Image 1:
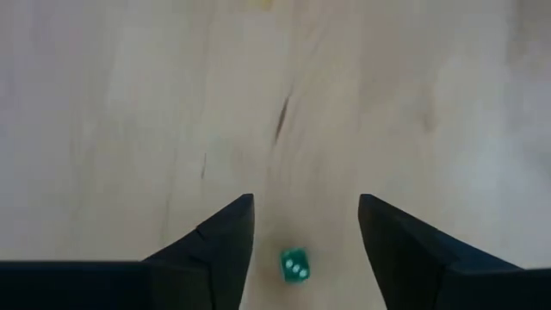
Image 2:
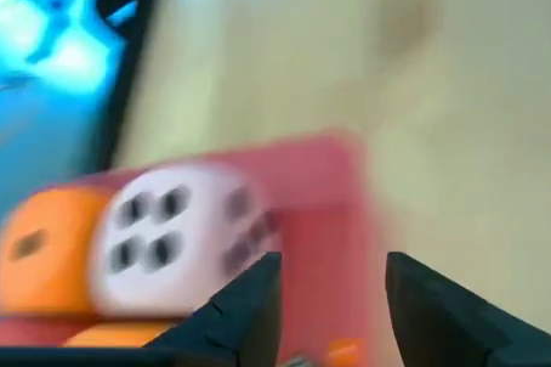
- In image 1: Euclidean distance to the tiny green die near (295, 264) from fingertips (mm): 65
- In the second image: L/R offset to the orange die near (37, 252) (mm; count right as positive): -162
